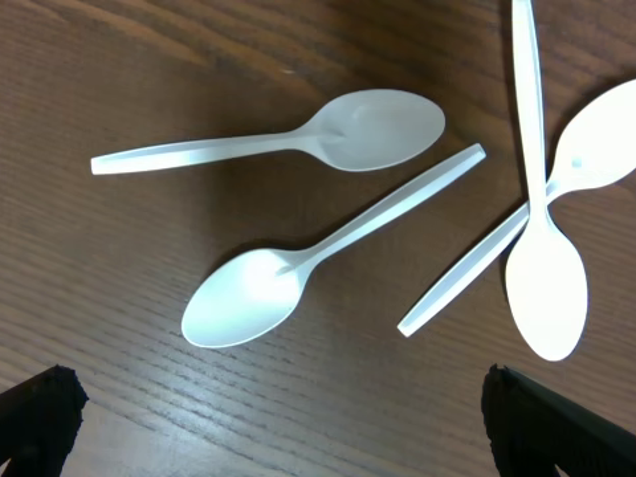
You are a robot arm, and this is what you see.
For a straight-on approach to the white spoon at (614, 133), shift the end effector 16.1 cm right and 2.8 cm up.
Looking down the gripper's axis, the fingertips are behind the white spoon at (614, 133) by 13.4 cm.
